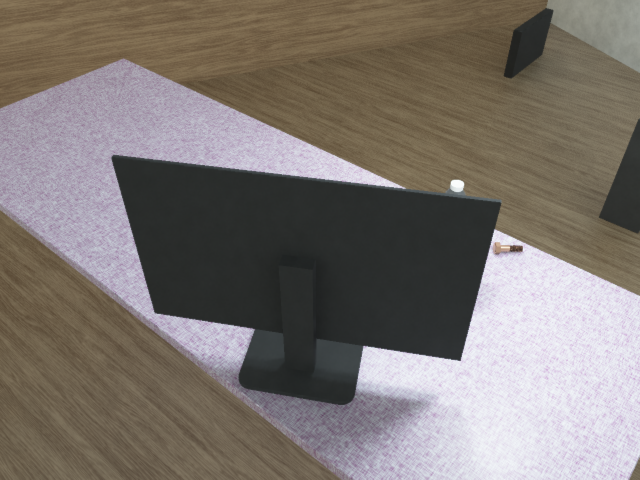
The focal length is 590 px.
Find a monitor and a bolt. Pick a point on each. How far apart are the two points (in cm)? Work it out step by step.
Monitor: pixel (308, 266), depth ≈ 93.9 cm
Bolt: pixel (506, 248), depth ≈ 135.7 cm
Difference across the image ≈ 44.5 cm
Depth difference = 135.7 - 93.9 = 41.8 cm
Total distance = sqrt(difference across the image^2 + depth difference^2) = sqrt(44.5^2 + 41.8^2) = 61.1 cm
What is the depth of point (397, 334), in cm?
103.5
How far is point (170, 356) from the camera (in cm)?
198.9
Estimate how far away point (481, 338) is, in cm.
118.5
